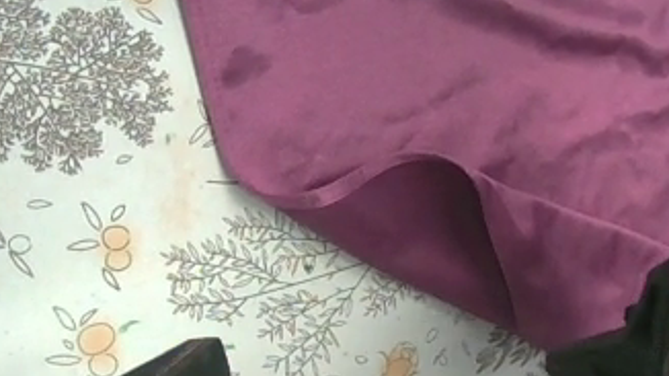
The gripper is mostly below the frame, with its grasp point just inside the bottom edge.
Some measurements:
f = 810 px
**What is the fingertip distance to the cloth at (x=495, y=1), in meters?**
Roughly 0.285 m.

